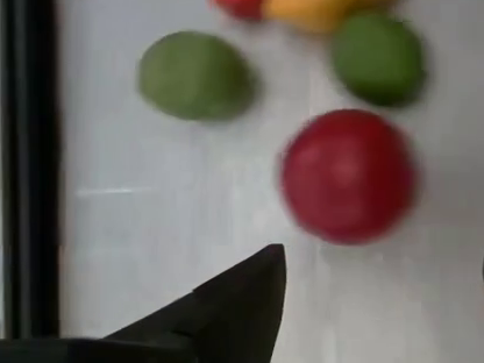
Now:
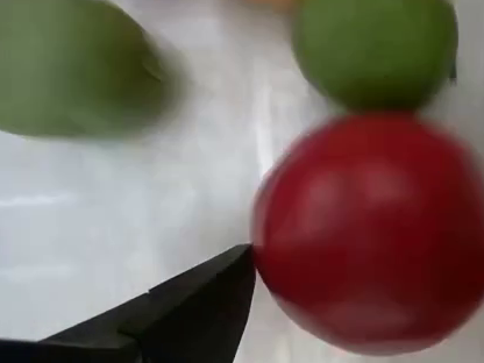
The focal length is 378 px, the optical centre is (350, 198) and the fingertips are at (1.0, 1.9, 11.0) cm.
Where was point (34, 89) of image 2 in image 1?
[185, 90]
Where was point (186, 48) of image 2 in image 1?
[265, 63]
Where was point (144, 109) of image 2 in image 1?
[239, 102]
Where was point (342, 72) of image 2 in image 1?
[357, 80]
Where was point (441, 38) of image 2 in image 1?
[413, 62]
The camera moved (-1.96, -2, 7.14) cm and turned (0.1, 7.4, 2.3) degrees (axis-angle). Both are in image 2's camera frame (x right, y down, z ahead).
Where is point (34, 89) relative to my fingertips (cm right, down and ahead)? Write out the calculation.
Same point in image 1: (185, 90)
Lens distortion: small
Without the rotation = (185, 90) rotated by (-0.1, -7.4, -2.3) degrees = (119, 91)
Disparity in x = 119 − 34 = 85 px
Pixels from centre = 119 − 350 = -231 px
Depth = (focal length × move right − pixels from centre × move ahead) ÷ disparity = (378 × (-1.96) − (-231) × 7.14) ÷ 85 = (-740.88 − (-1649.34)) ÷ 85 = 908.46 ÷ 85 = 10.7 cm
Right of the camera ≈ -9.1 cm
Down from the camera ≈ -3.1 cm
Offset = (right, down, depth) − fingertips = (-9.1, -3.1, 10.7) − (1.0, 1.9, 11.0) = (-10.1, -5.0, -0.3) cm
Between the fingers? no
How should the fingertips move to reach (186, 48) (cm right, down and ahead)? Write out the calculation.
Same point in image 1: (265, 63)
Lens distortion: small
Without the rotation = (265, 63) rotated by (-0.1, -7.4, -2.3) degrees = (206, 63)
Disparity in x = 206 − 186 = 20 px
Pixels from centre = 206 − 350 = -144 px
Depth = (focal length × move right − pixels from centre × move ahead) ÷ disparity = (378 × (-1.96) − (-144) × 7.14) ÷ 20 = (-740.88 − (-1028.16)) ÷ 20 = 287.28 ÷ 20 = 14.4 cm
Right of the camera = (x − centre x) × depth ÷ focal length = (186 − 350) × 14.4 ÷ 378 = -6.2 cm
Down from the camera = (y − centre y) × depth ÷ focal length = (48 − 198) × 14.4 ÷ 378 = -5.7 cm
Offset = (right, down, depth) − fingertips = (-6.2, -5.7, 14.4) − (1.0, 1.9, 11.0) = (-7.2, -7.6, 3.4) cm
Between the fingers? no
